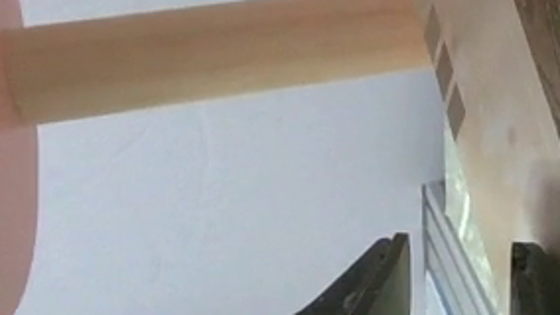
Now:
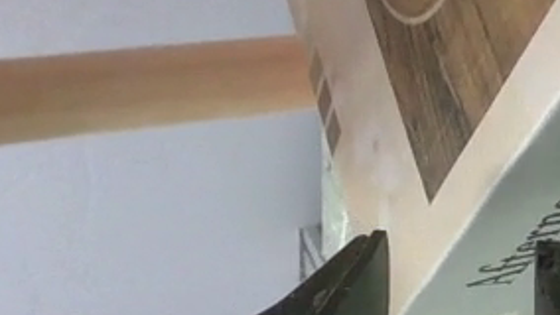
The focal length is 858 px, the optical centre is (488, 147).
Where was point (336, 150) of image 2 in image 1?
[459, 132]
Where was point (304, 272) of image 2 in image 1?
[428, 229]
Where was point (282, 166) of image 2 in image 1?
[403, 118]
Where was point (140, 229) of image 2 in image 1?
[259, 185]
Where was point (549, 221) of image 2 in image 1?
out of view
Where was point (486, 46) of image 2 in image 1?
out of view
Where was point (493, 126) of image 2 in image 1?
out of view
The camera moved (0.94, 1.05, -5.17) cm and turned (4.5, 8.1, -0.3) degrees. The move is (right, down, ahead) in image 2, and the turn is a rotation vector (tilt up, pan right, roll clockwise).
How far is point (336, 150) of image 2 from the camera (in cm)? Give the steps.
Same point in image 1: (459, 132)
Lens distortion: small
With the camera's turn undone = (459, 132) rotated by (-4.5, -8.1, 0.3) degrees = (336, 199)
Shift in y = 199 - 150 = 49 px
Pixels from centre = 199 - 147 = 52 px
Depth = (focal length · move down - pixels from centre · move ahead) / shift = (858 · 1.05 - 52 · (-5.17)) / 49 = (900.9 - (-268.84)) / 49 = 1169.74 / 49 = 23.9 cm
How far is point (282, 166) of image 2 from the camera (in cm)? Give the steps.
Same point in image 1: (403, 118)
Lens distortion: small
With the camera's turn undone = (403, 118) rotated by (-4.5, -8.1, 0.3) degrees = (278, 185)
Shift in y = 185 - 166 = 19 px
Pixels from centre = 185 - 147 = 38 px
Depth = (focal length · move down - pixels from centre · move ahead) / shift = (858 · 1.05 - 38 · (-5.17)) / 19 = (900.9 - (-196.46)) / 19 = 1097.36 / 19 = 57.8 cm
